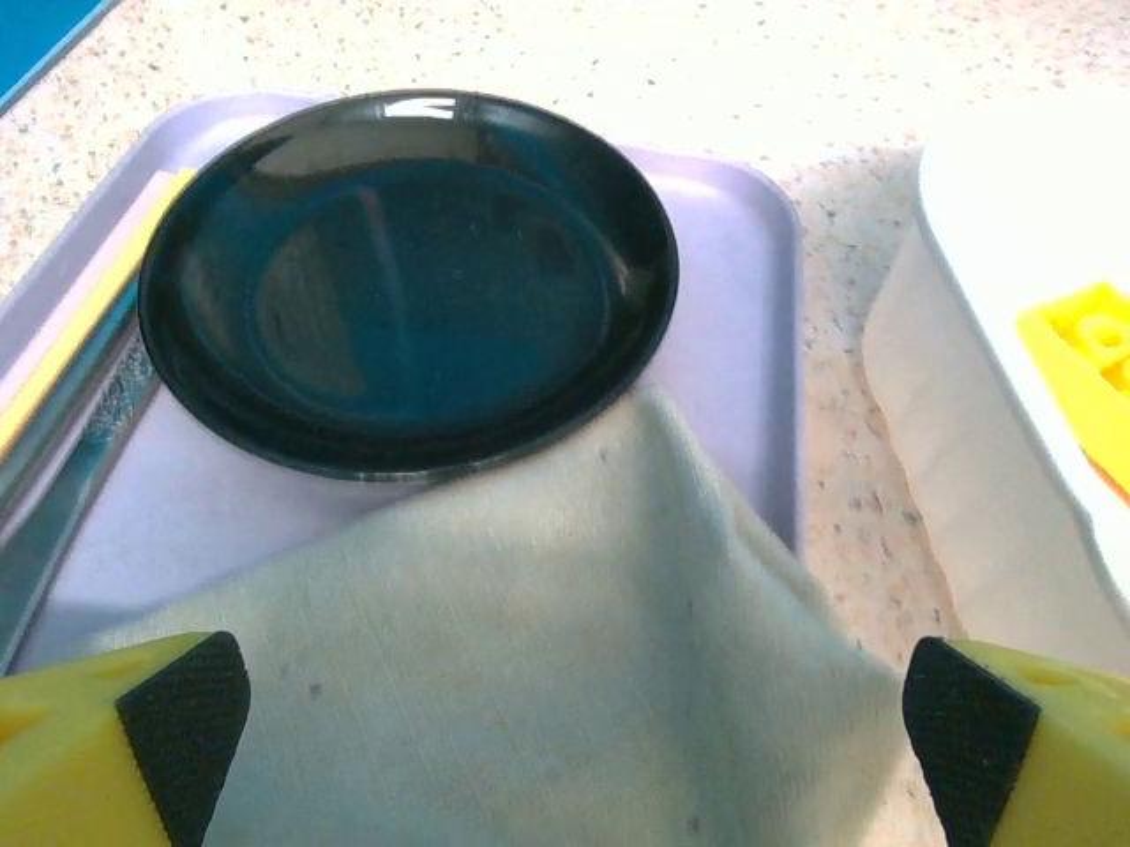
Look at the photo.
Which is nearer to the camera, would you say: the pale cloth seen at column 532, row 655 or the lavender tray seen at column 751, row 371?
(A) the pale cloth
(B) the lavender tray
A
Set the gripper width for the black plate seen at column 408, row 284: how wide is it?
(A) 0.147 m
(B) 0.287 m
(C) 0.559 m
(D) 0.075 m
A
If you stretched a string from the lavender tray seen at column 751, row 371 straight to the black plate seen at column 408, row 284, how long would it be?
(A) 0.050 m
(B) 0.023 m
(C) 0.105 m
C
Please estimate how far the white tray seen at column 989, row 337 lies from the pale cloth seen at column 532, row 655.
(A) 0.113 m
(B) 0.172 m
A
From the camera, how far is the black plate seen at column 408, row 284?
(A) 0.382 m
(B) 0.208 m
(C) 0.061 m
(D) 0.113 m
B
